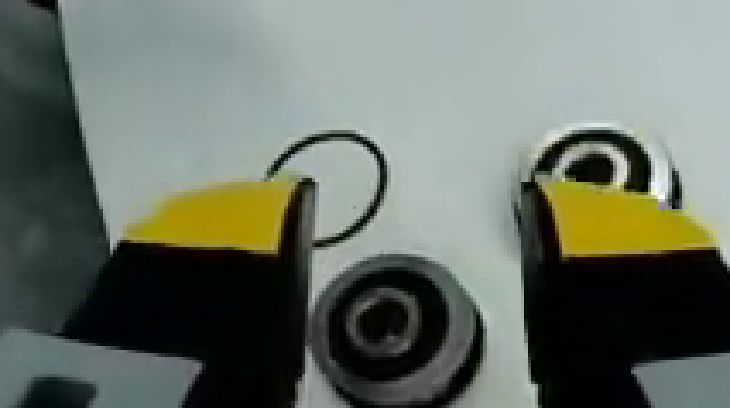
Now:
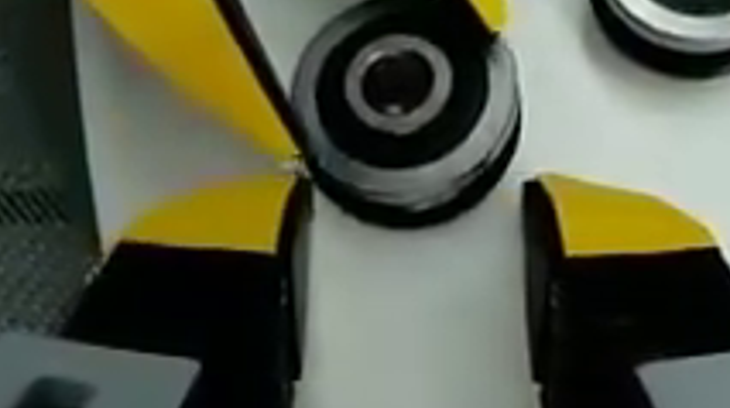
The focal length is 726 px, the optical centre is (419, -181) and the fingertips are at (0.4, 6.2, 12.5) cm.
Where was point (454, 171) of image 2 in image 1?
[432, 380]
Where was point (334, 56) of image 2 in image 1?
[332, 309]
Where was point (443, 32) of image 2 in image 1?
[411, 282]
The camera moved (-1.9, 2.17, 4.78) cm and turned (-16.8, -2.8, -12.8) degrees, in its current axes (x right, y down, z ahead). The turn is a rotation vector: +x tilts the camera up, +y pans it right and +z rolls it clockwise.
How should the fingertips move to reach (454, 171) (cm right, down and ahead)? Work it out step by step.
In image 1: (432, 380)
Lens distortion: too large to triangulate
Estimated depth ≈ 11.3 cm
Right of the camera ≈ 0.6 cm
Down from the camera ≈ 6.0 cm
From the fingertips = (right, down, depth) − fingertips = (0.6, 6.0, 11.3) − (0.4, 6.2, 12.5) = (0.2, -0.2, -1.2) cm
Between the fingers? yes
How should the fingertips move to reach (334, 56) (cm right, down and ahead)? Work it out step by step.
In image 1: (332, 309)
Lens distortion: too large to triangulate
Estimated depth ≈ 13.2 cm
Right of the camera ≈ -1.6 cm
Down from the camera ≈ 4.5 cm
From the fingertips = (right, down, depth) − fingertips = (-1.6, 4.5, 13.2) − (0.4, 6.2, 12.5) = (-2.0, -1.7, 0.7) cm
Between the fingers? maybe
